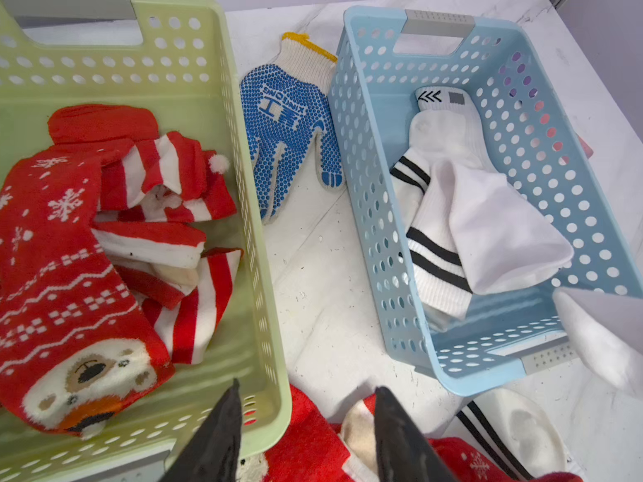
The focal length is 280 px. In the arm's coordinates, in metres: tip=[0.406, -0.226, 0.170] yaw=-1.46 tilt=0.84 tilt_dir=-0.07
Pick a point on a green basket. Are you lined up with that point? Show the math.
Green basket: pixel (261, 258)
Spot straight below the gripper: (289, 384)
Offset right in the picture ≈ -0.020 m
Offset up in the picture ≈ 0.067 m
Picture right, in the arm's axes = (cos(yaw), sin(yaw)) = (cos(-1.46), sin(-1.46)) = (0.111, -0.994)
Picture up, in the arm's axes = (-sin(yaw), cos(yaw)) = (0.994, 0.111)
Move = offset right × picture right + offset up × picture up = -0.020 × (0.111, -0.994) + 0.067 × (0.994, 0.111) = (0.064, 0.027) m
Target = tip + move = (0.406, -0.226) + (0.064, 0.027) = (0.470, -0.199) m
Length of the move = √(0.064² + 0.027²) = 0.069 m
Lined up (within 0.02 m)? 0.069 ≥ 0.02, so no
